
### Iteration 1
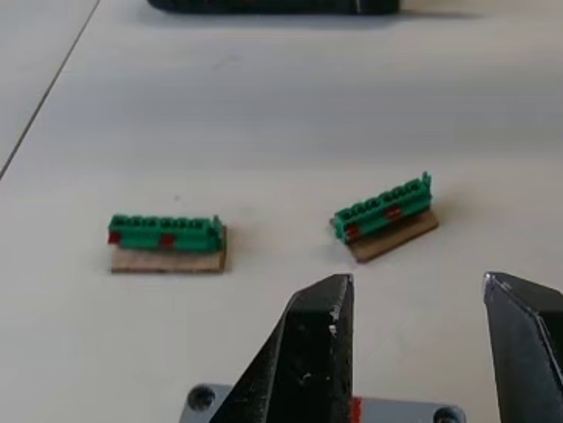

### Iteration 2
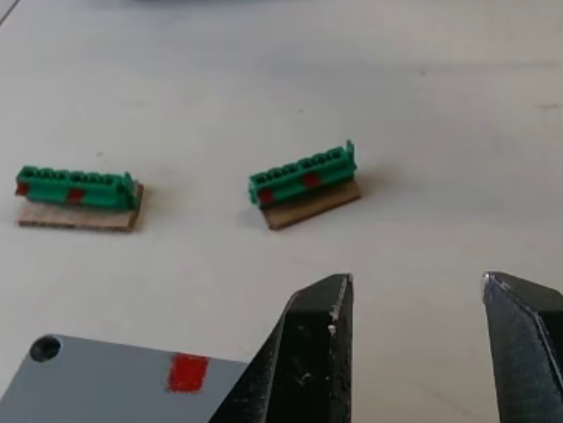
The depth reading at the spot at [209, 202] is 0.276 metres.
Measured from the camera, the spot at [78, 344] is 0.166 metres away.
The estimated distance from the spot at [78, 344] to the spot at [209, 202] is 0.119 metres.
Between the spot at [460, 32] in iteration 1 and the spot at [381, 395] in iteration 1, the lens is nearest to the spot at [381, 395] in iteration 1.
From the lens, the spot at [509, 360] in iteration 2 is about 0.079 metres away.
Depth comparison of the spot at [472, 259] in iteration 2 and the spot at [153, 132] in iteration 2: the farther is the spot at [153, 132] in iteration 2.
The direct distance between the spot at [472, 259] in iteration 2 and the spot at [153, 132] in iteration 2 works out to 0.167 metres.
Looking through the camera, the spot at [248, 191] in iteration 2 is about 0.279 metres away.
